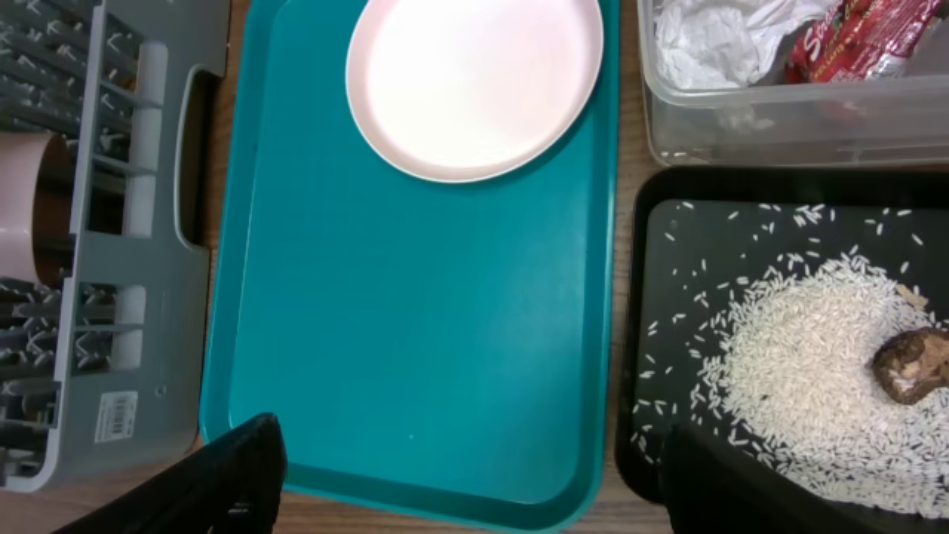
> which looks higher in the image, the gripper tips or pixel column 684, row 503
the gripper tips
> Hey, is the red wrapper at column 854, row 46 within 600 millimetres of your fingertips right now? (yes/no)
yes
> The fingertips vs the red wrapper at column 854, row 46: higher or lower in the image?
lower
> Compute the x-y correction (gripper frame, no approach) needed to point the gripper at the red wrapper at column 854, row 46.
right by 221 millimetres / up by 71 millimetres
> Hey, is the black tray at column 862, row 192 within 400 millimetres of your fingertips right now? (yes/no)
yes
